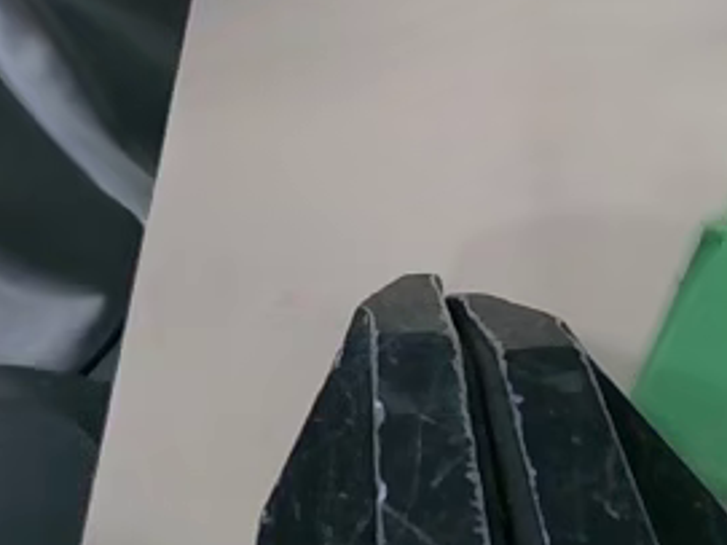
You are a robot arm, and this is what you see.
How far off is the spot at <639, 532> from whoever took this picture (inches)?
2.6 in

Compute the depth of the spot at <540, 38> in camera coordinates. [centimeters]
12.6 cm

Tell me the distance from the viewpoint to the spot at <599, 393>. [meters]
0.076 m

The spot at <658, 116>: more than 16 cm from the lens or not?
No

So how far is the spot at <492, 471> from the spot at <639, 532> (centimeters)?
1.0 cm

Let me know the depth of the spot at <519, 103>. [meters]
0.122 m

